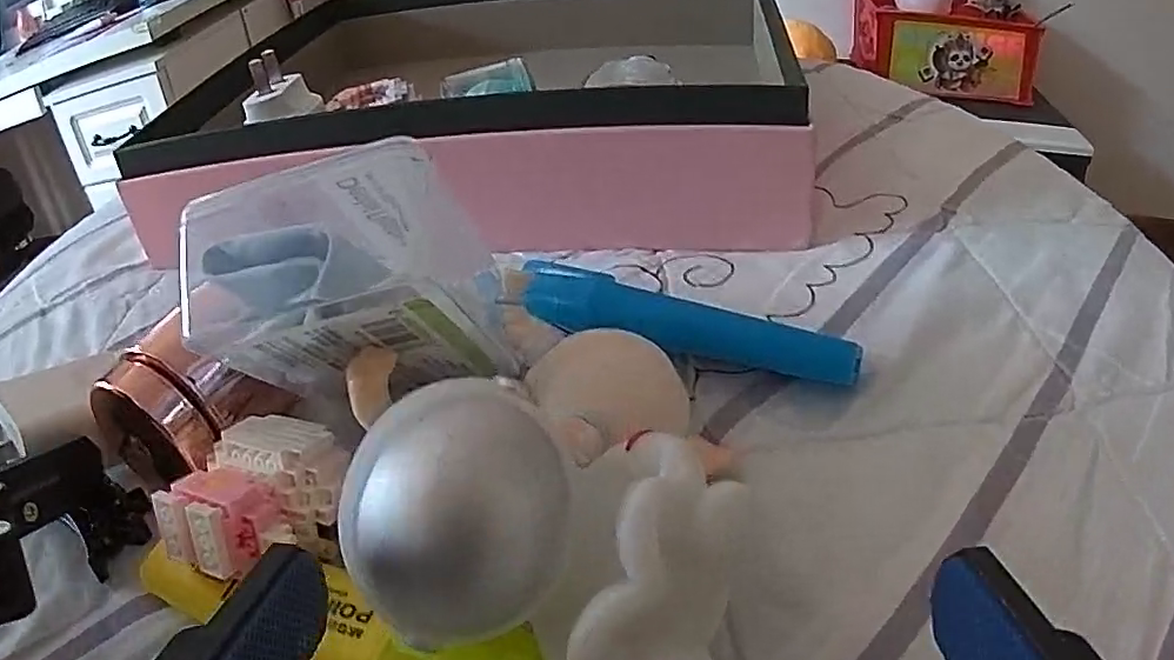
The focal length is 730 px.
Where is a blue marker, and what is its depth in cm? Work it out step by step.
Position in the image: (698, 326)
Edge pixels: (521, 286), (861, 372)
Size in the image = sqrt((861 - 521)^2 + (372 - 286)^2) = 351 px
Actual size ≈ 9.6 cm
Distance = focal length * actual size / size in the image = 730 * 9.6 / 351 = 20.0 cm
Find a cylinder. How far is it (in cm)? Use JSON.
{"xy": [160, 408], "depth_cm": 15.6}
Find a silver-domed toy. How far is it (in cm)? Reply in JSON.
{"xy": [454, 514], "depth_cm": 11.1}
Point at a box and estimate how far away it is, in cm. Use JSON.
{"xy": [519, 179], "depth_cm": 23.9}
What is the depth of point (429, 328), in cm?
14.5
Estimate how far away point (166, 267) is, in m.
0.277
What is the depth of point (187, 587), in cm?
13.9
